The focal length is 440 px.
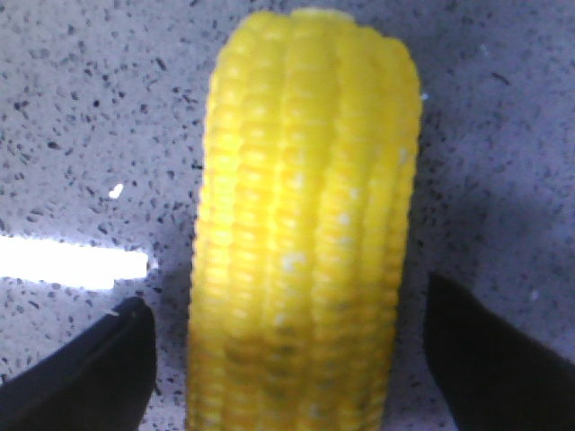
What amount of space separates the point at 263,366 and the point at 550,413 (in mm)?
50

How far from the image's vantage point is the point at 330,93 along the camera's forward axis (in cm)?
8.3

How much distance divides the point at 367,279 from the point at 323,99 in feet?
0.122

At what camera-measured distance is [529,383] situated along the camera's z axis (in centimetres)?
7.3

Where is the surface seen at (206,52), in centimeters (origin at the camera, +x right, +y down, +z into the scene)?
(-2.3, -4.4, 13.0)

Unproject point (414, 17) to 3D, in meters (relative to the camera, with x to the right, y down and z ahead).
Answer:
(0.038, -0.055, 0.130)

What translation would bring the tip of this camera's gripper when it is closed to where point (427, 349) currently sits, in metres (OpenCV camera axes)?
(0.035, 0.007, 0.003)

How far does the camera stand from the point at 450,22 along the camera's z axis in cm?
13.1

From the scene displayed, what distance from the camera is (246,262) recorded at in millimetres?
88

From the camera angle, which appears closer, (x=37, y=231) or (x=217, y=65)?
(x=217, y=65)

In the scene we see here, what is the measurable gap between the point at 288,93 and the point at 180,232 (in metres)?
0.067

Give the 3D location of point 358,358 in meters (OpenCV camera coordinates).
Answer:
(0.015, 0.032, 0.091)

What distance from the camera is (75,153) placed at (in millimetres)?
131

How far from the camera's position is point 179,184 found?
0.132 metres

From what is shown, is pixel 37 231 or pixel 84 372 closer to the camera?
pixel 84 372

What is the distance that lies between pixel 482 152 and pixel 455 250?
0.031 metres

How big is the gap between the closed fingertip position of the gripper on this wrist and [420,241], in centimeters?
4.8

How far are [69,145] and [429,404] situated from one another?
0.136 meters

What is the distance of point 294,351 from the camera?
0.089 m

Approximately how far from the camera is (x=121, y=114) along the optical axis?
13.0 centimetres

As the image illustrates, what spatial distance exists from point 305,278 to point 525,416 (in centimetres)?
4.3

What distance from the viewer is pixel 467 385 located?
9.6cm

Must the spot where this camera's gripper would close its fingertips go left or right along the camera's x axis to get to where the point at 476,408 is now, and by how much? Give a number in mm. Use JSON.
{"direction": "right", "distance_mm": 37}

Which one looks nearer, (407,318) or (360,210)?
(360,210)

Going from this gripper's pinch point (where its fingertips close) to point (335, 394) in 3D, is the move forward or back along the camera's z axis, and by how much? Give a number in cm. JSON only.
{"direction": "back", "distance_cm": 2.6}
